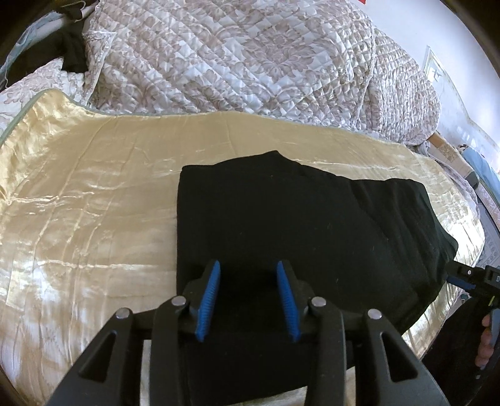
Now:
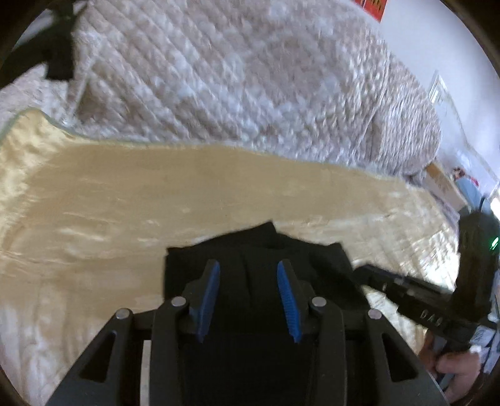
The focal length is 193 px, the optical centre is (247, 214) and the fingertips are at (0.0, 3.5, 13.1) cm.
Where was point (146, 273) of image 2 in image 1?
[160, 195]
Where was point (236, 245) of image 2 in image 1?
[246, 174]
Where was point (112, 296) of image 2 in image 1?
[124, 218]
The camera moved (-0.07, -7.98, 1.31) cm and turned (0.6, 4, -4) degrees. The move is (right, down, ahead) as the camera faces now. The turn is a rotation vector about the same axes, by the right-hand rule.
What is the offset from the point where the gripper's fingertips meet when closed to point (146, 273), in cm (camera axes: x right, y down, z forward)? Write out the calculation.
Match in image 1: (160, 195)
Lens distortion: too large to triangulate
Depth ≈ 15.2 cm
Right of the camera ≈ -9.1 cm
Down from the camera ≈ 5.3 cm
Offset = (right, down, depth) - fingertips = (-9.1, 5.3, 15.2) - (0.0, 3.5, 13.1) = (-9.1, 1.8, 2.1) cm
Between the fingers? no
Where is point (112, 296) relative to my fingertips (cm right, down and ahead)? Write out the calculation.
Match in image 1: (124, 218)
Lens distortion: too large to triangulate
Depth ≈ 12.5 cm
Right of the camera ≈ -11.6 cm
Down from the camera ≈ 7.1 cm
Offset = (right, down, depth) - fingertips = (-11.6, 7.1, 12.5) - (0.0, 3.5, 13.1) = (-11.6, 3.6, -0.6) cm
Between the fingers? no
